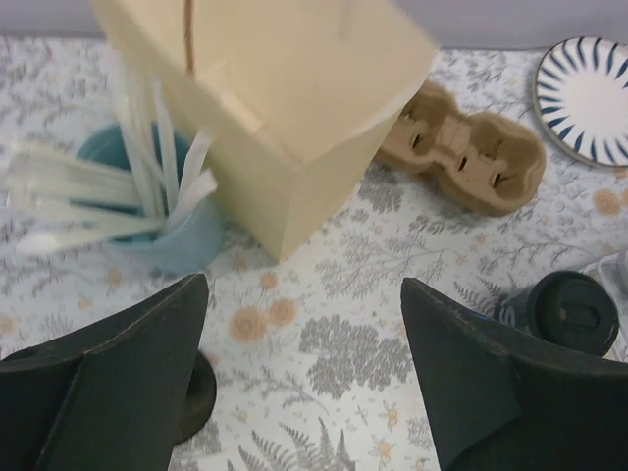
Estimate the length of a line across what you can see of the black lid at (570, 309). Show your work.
True size ≈ 7.8 cm
Edges: (538, 298), (617, 326)
Apparent size = √((617 - 538)² + (326 - 298)²) = 84 px
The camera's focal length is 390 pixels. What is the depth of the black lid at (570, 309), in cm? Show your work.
Depth = focal length × true size / apparent size = 390 × 7.8 / 84 = 36.2 cm
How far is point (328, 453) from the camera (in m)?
0.407
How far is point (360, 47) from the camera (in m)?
0.257
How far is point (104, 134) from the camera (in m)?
0.304
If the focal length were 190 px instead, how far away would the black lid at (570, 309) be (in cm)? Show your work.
Depth = focal length × true size / apparent size = 190 × 7.8 / 84 = 17.6 cm
